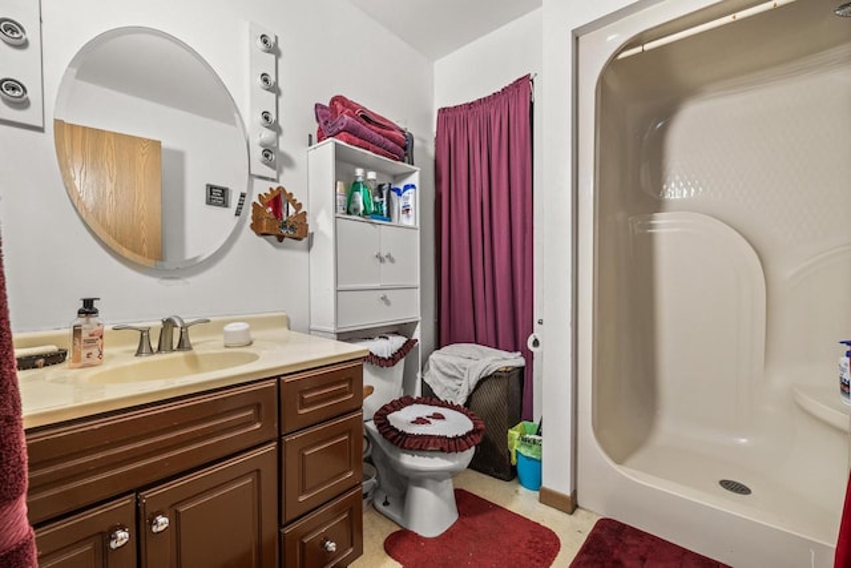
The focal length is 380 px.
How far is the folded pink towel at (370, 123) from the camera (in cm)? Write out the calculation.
Opposite edges: (328, 102), (405, 138)
Physical size ≈ 40.1 cm
Size in pixels = √((405 − 328)² + (138 − 102)²) = 85 px
Depth = focal length × physical size / size in pixels = 380 × 40.1 / 85 = 179.3 cm
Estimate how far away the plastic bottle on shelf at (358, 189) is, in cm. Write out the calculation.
Opposite edges: (361, 168), (359, 216)
Physical size ≈ 23.3 cm
Size in pixels = √((361 − 359)² + (216 − 168)²) = 48 px
Depth = focal length × physical size / size in pixels = 380 × 23.3 / 48 = 184.5 cm
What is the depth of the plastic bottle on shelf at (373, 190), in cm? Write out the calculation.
Opposite edges: (370, 170), (376, 214)
Physical size ≈ 22.0 cm
Size in pixels = √((376 − 370)² + (214 − 170)²) = 44 px
Depth = focal length × physical size / size in pixels = 380 × 22.0 / 44 = 190.0 cm
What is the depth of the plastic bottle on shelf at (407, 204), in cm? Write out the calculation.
Opposite edges: (408, 183), (408, 225)
Physical size ≈ 22.6 cm
Size in pixels = 225 − 183 = 42 px
Depth = focal length × physical size / size in pixels = 380 × 22.6 / 42 = 204.5 cm
